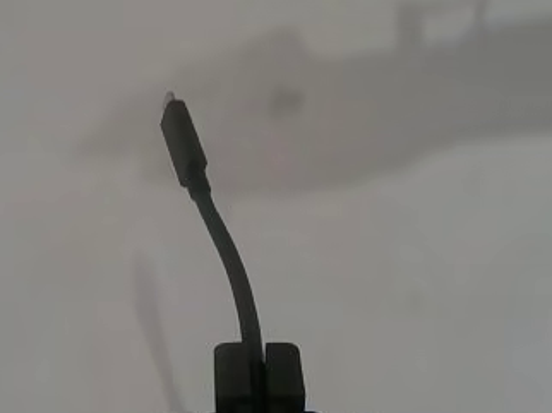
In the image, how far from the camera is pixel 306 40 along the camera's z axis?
1.204 ft

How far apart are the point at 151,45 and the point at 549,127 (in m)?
0.219

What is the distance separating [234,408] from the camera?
151 mm

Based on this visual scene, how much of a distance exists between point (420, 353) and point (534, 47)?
17.5 cm

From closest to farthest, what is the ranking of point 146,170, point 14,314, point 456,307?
1. point 456,307
2. point 14,314
3. point 146,170

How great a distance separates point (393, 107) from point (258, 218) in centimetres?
8.7

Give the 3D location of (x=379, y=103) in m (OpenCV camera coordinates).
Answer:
(0.048, -0.048, 0.328)

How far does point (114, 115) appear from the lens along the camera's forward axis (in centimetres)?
36.7

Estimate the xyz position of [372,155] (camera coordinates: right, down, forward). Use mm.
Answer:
(43, -22, 307)

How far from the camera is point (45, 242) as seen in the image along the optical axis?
12.47 inches

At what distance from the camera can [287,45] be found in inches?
14.45

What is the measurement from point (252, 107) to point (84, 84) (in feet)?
0.369

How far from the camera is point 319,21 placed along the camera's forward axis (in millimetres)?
376

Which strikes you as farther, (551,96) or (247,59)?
(247,59)

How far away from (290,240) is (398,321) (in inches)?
2.29

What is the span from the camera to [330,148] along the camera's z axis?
314mm

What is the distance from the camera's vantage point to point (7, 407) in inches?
10.13

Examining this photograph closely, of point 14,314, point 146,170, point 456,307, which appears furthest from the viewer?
point 146,170

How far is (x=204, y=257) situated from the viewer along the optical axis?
29.2 cm

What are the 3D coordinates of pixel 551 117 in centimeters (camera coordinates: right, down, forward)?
(12.0, -3.8, 30.7)

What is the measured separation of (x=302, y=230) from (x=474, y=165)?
0.078 metres

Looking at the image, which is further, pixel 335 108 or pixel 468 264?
pixel 335 108

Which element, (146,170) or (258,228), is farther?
(146,170)
